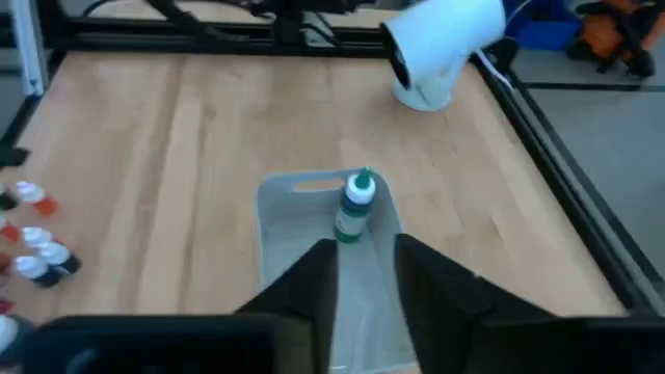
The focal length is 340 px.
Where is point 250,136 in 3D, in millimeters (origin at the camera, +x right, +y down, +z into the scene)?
(-120, -75, 485)

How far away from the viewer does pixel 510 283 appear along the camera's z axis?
0.399 metres

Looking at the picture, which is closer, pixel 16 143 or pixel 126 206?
pixel 126 206

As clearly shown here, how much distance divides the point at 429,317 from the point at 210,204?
1.239ft

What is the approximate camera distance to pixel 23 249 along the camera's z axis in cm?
35.3

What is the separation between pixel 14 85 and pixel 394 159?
56.6 cm

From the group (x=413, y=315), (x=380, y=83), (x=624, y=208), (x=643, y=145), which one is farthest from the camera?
(x=643, y=145)

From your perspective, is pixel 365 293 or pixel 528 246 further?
pixel 528 246

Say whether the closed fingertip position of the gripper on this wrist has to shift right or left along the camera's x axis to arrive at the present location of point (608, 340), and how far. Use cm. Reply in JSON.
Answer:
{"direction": "right", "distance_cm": 1.8}

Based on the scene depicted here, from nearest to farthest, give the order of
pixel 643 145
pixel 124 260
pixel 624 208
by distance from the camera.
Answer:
pixel 124 260
pixel 624 208
pixel 643 145

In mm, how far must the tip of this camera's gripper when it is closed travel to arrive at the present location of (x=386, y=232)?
251

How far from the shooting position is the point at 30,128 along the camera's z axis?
0.446 m

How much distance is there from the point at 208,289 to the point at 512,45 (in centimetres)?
68.3

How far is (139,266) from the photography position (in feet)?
1.174

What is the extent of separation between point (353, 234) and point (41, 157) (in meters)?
0.406

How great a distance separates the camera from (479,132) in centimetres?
55.0

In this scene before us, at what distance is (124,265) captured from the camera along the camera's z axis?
35.6 centimetres

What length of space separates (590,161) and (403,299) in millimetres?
2178

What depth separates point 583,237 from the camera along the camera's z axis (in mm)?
447

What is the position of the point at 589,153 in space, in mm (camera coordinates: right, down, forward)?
(1399, -194, 1826)

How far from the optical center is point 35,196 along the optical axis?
1.173ft

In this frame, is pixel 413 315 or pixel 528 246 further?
pixel 528 246

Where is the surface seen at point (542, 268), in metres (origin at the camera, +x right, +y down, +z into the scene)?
(0.259, 0.100, 0.415)

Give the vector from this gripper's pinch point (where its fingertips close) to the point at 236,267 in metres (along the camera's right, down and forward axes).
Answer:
(-0.118, 0.068, 0.261)

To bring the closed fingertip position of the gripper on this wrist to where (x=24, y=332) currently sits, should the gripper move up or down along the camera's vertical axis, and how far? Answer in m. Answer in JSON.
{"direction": "down", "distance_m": 0.090}

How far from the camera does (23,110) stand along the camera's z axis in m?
0.462

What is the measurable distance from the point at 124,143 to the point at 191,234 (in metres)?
0.176
